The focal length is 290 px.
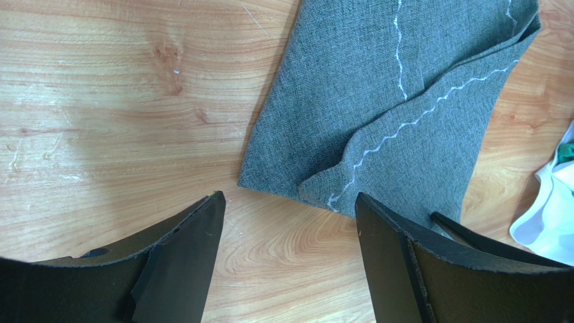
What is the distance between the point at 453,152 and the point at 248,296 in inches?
8.52

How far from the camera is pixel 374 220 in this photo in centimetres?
11.8

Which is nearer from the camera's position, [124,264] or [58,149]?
[124,264]

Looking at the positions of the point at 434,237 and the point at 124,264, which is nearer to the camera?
the point at 124,264

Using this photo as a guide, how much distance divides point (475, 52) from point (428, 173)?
12.0 centimetres

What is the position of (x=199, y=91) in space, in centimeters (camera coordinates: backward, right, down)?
(-15.8, -5.0, -3.9)

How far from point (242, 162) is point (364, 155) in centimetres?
9.2

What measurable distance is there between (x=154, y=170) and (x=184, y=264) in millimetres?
76

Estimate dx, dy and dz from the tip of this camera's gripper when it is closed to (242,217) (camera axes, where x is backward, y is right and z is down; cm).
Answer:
(-3.7, -3.0, 1.5)

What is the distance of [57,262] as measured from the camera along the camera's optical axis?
0.06 m

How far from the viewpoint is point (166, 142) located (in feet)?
0.51

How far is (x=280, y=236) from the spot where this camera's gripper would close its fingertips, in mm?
63

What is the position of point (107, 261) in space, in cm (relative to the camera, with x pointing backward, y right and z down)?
(-6.3, -4.0, 2.1)

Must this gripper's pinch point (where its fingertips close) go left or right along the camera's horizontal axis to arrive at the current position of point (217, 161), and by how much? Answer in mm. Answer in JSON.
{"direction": "left", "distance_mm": 42}

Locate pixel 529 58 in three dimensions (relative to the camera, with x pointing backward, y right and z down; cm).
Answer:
(-32.5, 26.9, -11.9)

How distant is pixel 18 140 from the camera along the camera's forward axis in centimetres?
12.5

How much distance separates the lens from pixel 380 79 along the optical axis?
0.22 m

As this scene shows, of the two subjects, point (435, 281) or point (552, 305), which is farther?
point (435, 281)

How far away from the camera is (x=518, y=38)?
0.27m

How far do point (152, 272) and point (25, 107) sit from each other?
107mm

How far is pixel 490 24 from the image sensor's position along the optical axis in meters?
0.27

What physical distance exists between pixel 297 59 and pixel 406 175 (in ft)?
0.44

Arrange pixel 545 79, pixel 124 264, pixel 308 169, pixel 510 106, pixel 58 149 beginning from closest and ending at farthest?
pixel 124 264 < pixel 58 149 < pixel 308 169 < pixel 510 106 < pixel 545 79

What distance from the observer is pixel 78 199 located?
0.459ft

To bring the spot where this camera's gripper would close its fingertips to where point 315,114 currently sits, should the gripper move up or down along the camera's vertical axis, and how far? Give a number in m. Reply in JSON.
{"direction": "up", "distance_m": 0.052}

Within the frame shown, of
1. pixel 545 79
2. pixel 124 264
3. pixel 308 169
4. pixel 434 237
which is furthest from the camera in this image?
pixel 545 79

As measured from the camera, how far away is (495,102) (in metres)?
0.28
